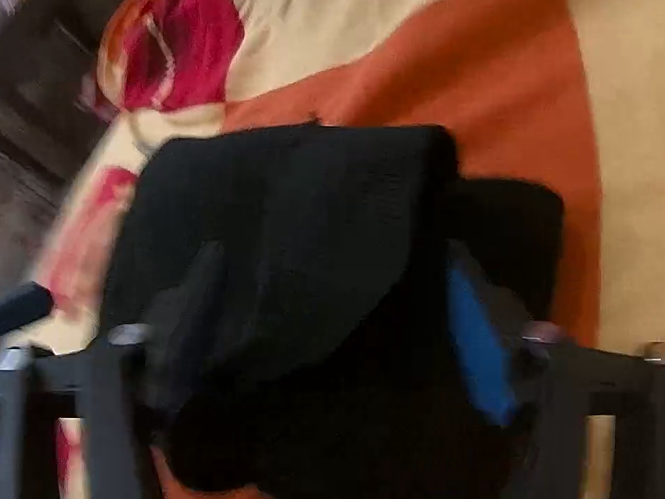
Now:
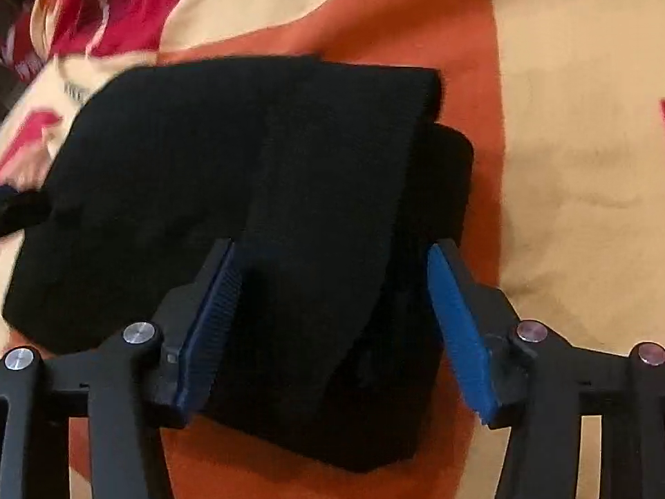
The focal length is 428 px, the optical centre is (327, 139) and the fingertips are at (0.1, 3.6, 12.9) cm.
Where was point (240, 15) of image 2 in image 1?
[305, 56]
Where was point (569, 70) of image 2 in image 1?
[663, 82]
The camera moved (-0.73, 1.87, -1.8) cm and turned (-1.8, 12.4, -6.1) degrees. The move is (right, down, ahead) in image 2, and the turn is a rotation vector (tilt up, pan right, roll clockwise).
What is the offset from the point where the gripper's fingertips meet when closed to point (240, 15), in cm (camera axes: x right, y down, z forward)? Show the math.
In image 1: (305, 56)
Lens distortion: too large to triangulate
Estimated depth ≈ 29.4 cm
Right of the camera ≈ -6.2 cm
Down from the camera ≈ -8.9 cm
From the fingertips = (right, down, depth) − fingertips = (-6.2, -8.9, 29.4) − (0.1, 3.6, 12.9) = (-6.3, -12.5, 16.5) cm
Would closing now pinch that exact spot? no
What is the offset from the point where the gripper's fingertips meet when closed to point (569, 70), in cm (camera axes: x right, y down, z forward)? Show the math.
In image 1: (663, 82)
Lens distortion: too large to triangulate
Estimated depth ≈ 18.5 cm
Right of the camera ≈ 12.0 cm
Down from the camera ≈ -3.4 cm
From the fingertips = (right, down, depth) − fingertips = (12.0, -3.4, 18.5) − (0.1, 3.6, 12.9) = (11.9, -7.0, 5.6) cm
Would closing now pinch that exact spot? no
